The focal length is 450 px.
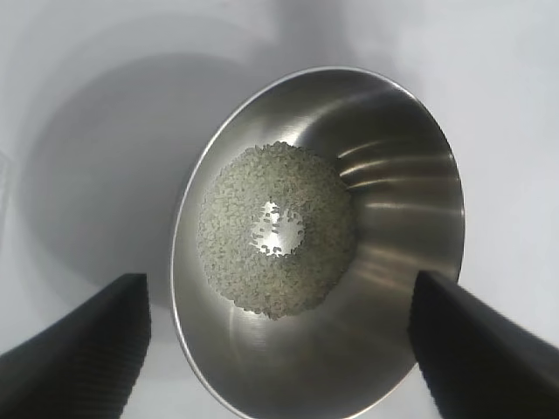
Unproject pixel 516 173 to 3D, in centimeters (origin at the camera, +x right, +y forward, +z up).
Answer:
(23.5, 46.0, 2.5)

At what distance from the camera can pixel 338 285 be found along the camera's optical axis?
1.151 ft

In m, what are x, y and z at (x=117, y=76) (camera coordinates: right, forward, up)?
(-0.109, 0.296, 0.079)

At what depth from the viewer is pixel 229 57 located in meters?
0.334

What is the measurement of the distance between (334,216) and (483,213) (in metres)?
0.177

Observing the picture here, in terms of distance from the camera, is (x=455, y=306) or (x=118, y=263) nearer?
(x=455, y=306)

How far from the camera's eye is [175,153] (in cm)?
31.9

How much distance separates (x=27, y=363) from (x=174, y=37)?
0.275 metres

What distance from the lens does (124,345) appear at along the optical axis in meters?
0.105

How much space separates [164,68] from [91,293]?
0.520ft

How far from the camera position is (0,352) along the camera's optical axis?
273 millimetres

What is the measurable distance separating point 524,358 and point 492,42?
1.421ft

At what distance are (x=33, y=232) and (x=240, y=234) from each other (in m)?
0.134

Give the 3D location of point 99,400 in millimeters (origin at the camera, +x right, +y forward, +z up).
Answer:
(-38, 93, -42)

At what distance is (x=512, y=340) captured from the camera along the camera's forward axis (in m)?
0.085

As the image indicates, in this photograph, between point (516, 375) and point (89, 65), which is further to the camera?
point (89, 65)

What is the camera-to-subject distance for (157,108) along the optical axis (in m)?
0.311

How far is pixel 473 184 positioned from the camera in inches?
17.17

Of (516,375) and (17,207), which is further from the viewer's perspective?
(17,207)

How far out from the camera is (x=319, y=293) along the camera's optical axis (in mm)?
350

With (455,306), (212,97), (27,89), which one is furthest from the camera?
(212,97)

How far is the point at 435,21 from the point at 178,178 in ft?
0.951

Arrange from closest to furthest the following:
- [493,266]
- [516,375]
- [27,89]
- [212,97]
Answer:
[516,375], [27,89], [212,97], [493,266]
